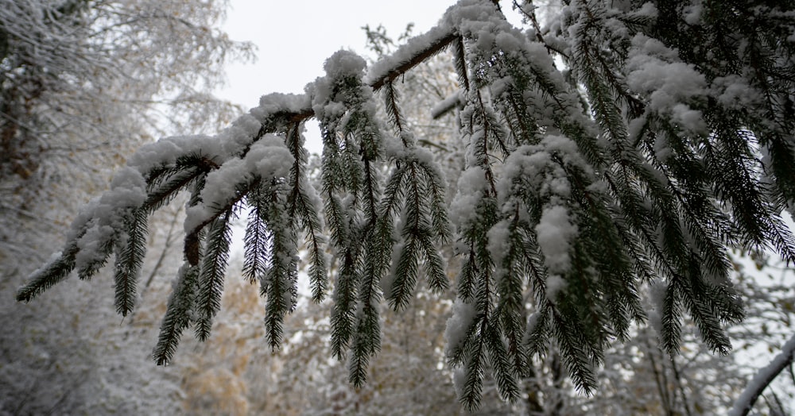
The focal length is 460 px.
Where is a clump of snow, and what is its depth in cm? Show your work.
Pixel: (238, 174)
Endpoints: (184, 222), (284, 144)
Apparent size = sqrt((284 - 184)^2 + (222 - 144)^2) = 127 px
Actual size ≈ 12.6 cm
Distance = focal length * actual size / apparent size = 460 * 12.6 / 127 = 45.6 cm
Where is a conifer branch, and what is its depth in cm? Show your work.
Pixel: (130, 261)
Endpoints: (121, 314), (140, 208)
Apparent size = sqrt((140 - 121)^2 + (314 - 208)^2) = 108 px
Actual size ≈ 11.3 cm
Distance = focal length * actual size / apparent size = 460 * 11.3 / 108 = 48.1 cm
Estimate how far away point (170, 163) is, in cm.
48.2
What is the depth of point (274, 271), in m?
0.475
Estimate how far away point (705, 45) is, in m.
0.472
